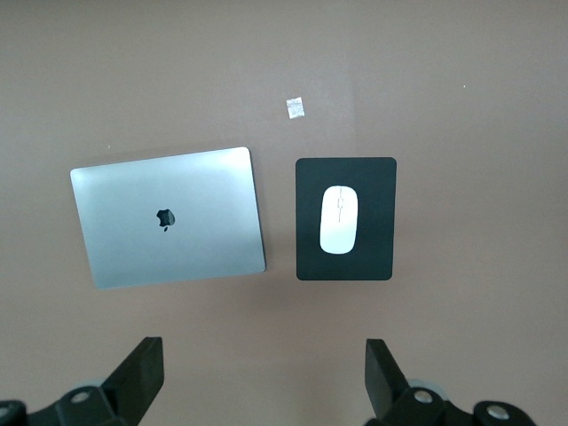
What lateral correction lines the TCP up with the small white scrap located at (295, 106)? Reply in plain English.
Laterally, the small white scrap located at (295, 106) lies away from the gripper tips by 0.024 meters right.
Compute the distance along the gripper's forward axis from the finger tips to the small white scrap located at (295, 106). Reply in plain English.
Counting only the direction the gripper points, the small white scrap located at (295, 106) is ahead of the jaw tips by 0.396 meters.
